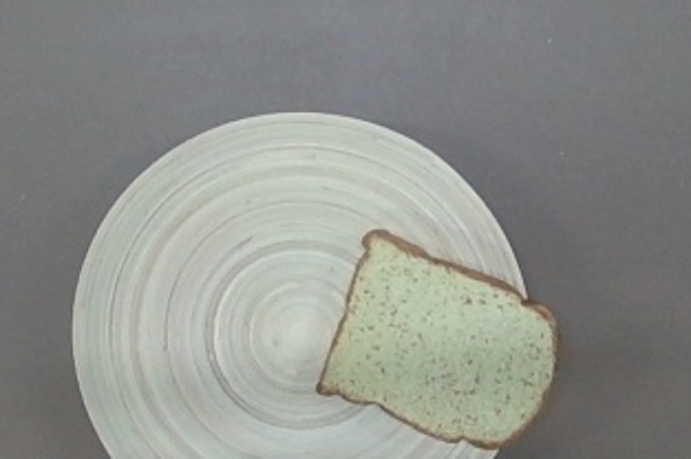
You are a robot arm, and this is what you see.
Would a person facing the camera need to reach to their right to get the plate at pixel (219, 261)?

yes

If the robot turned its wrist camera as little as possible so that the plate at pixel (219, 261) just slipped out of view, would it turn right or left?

right

